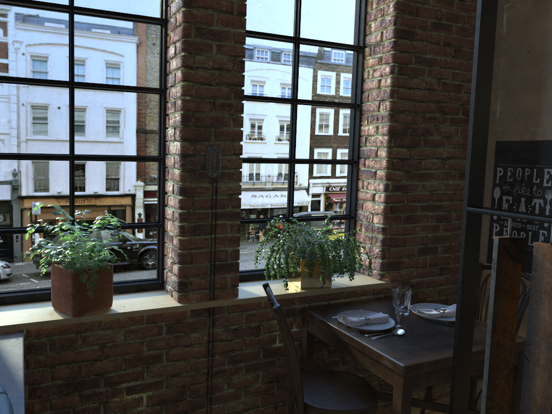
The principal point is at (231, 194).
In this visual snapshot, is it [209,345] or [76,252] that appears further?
[209,345]

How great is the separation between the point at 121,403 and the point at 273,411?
32.5 inches

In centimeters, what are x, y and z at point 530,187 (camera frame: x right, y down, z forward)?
(173, -4, 274)

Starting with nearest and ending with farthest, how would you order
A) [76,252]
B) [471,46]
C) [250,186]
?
[76,252] < [250,186] < [471,46]

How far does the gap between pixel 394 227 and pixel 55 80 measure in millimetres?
1971

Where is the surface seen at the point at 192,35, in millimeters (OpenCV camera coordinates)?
(-176, -724, 2164)

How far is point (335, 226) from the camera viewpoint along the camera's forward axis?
2.93 metres

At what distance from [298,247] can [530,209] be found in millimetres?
1379

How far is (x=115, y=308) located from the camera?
2.15 m

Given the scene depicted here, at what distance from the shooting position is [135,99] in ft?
7.76

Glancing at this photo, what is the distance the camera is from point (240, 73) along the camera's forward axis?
2.28 metres

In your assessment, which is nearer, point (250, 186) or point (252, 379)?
point (252, 379)

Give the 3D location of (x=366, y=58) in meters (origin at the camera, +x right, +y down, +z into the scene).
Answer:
(0.81, -0.82, 2.84)

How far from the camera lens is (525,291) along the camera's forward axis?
2.61m

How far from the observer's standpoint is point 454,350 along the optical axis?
110 cm

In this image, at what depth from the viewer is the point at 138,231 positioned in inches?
95.7

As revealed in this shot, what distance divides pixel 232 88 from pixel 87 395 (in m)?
1.55

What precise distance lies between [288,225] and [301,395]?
100cm

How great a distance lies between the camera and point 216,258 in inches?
90.6

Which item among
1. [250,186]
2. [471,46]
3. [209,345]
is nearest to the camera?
[209,345]

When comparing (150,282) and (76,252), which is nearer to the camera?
(76,252)

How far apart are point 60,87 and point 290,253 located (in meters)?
1.48

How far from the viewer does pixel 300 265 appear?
253 cm
